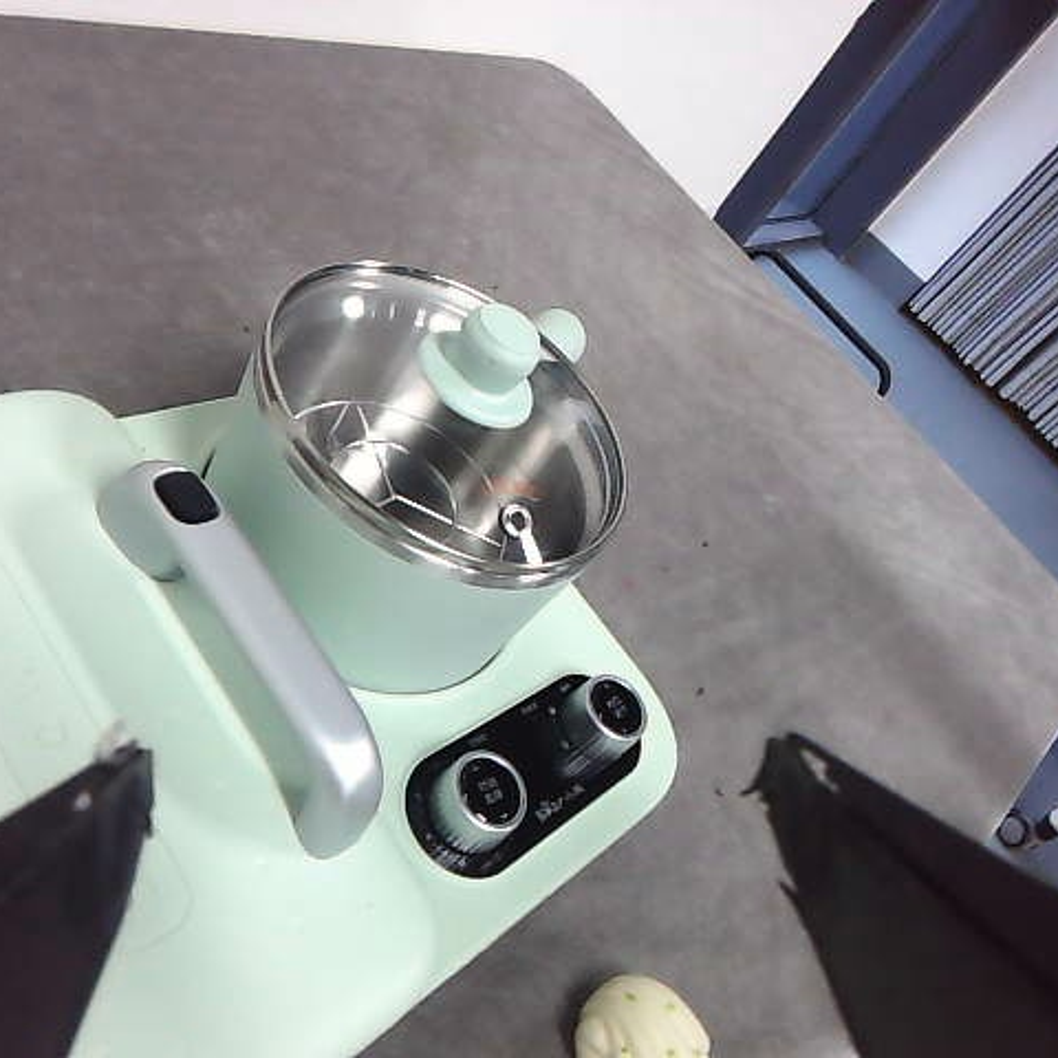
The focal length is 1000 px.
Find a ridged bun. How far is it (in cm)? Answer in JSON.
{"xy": [640, 1021], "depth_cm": 40.3}
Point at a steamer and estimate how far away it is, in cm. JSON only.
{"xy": [380, 618], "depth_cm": 36.5}
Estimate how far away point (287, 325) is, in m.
0.381
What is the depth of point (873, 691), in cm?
65.8
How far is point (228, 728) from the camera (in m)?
0.324
